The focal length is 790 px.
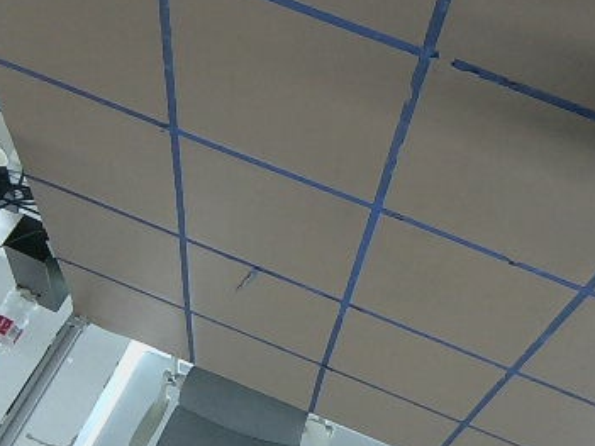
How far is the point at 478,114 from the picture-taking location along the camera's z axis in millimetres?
678

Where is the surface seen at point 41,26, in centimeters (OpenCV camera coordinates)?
(-26.1, -20.1, 82.2)

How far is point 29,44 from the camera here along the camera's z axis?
858 millimetres

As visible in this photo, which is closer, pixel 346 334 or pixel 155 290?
pixel 346 334

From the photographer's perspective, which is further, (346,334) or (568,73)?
(346,334)

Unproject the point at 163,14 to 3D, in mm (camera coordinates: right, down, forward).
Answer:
(-123, -192, 734)

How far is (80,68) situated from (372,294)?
444mm

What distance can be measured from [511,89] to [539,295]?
31.1 cm

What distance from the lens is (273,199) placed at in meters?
0.92

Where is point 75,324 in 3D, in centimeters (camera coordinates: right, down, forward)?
(-41.7, 19.2, 150.5)

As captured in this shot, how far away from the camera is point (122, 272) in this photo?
1266 millimetres

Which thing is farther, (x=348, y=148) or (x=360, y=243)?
(x=360, y=243)

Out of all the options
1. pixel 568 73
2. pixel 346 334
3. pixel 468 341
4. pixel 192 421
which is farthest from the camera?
pixel 192 421

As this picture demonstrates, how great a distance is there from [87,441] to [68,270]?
133.0 cm

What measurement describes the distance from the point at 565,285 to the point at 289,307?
0.43 meters

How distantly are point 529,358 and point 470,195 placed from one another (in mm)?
319

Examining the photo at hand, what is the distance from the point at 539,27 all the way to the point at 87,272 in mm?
936

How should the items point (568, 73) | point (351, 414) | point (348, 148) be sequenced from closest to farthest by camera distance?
point (568, 73)
point (348, 148)
point (351, 414)

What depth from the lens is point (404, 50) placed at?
0.65 metres

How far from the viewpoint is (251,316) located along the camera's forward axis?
1.21 meters

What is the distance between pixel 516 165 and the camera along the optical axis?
712mm

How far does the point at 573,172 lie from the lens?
0.69 m

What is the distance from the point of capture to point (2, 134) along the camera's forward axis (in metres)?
1.08
